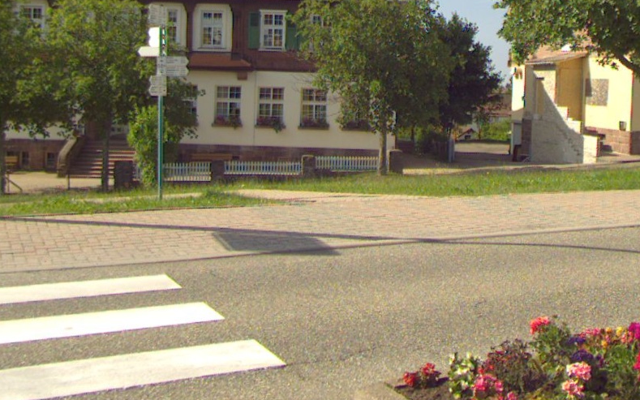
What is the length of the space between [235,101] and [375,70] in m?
10.8

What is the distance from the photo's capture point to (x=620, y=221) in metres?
9.77

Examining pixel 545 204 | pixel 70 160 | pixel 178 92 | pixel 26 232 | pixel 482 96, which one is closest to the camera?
pixel 26 232

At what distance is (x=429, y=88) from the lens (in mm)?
31030

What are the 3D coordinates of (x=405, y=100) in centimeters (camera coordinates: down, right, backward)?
(-394, 353, -3267)

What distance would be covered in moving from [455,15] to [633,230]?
60226mm

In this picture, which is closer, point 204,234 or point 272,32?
point 204,234

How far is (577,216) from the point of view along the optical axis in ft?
33.3

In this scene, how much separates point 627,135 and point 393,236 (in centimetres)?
3107

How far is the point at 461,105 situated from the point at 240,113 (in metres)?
31.5

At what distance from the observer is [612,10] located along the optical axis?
1203 cm

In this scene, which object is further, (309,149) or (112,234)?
(309,149)

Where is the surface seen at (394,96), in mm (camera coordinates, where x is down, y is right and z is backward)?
(-3896, 2967, -31250)

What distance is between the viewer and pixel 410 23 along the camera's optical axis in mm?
29988

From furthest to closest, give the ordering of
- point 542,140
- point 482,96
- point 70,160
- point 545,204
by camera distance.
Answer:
1. point 482,96
2. point 542,140
3. point 70,160
4. point 545,204

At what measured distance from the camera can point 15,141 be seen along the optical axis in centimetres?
3958

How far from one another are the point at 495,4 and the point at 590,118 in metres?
26.9

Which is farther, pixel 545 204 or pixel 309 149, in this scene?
pixel 309 149

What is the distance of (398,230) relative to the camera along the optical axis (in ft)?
29.5

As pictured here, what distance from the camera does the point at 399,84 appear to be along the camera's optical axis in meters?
30.2

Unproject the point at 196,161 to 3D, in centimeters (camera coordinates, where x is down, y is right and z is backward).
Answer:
(-153, -490, -3217)

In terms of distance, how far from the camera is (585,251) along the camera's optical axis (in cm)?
801

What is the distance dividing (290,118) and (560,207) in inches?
1135
